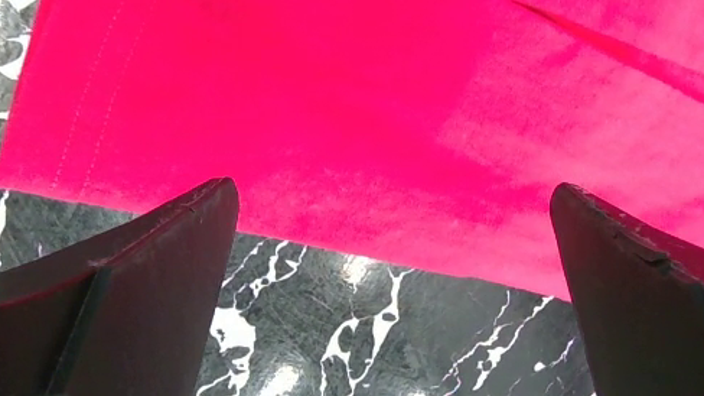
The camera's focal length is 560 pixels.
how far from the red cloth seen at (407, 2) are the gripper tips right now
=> 2.4 inches.
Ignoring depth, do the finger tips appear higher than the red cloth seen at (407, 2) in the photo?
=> No.
